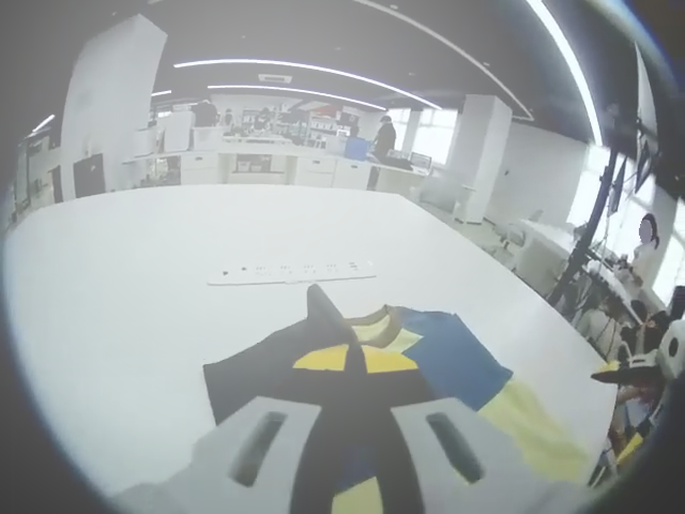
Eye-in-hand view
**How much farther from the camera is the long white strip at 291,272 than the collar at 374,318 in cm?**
approx. 6 cm

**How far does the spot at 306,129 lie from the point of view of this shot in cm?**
approx. 501 cm

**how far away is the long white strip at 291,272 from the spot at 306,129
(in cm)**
approx. 568 cm

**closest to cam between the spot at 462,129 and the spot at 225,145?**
the spot at 225,145

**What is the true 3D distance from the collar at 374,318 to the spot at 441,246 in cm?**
approx. 37 cm

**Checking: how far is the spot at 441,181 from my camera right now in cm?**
approx. 257 cm

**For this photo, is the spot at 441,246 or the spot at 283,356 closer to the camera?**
the spot at 283,356

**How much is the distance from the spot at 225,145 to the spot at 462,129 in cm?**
approx. 415 cm

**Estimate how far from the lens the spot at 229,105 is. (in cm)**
approx. 470 cm

